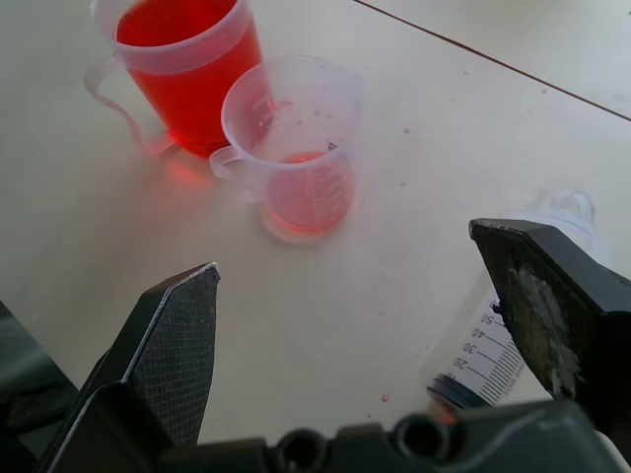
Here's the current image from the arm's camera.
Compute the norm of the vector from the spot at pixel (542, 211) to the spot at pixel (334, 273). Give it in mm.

~149 mm.

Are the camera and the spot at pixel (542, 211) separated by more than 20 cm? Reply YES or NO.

YES.

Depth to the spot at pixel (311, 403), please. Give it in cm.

~22 cm.

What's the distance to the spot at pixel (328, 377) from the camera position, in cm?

~23 cm.

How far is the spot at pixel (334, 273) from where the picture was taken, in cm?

~25 cm.

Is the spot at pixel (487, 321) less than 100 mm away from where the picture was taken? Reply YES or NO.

NO.

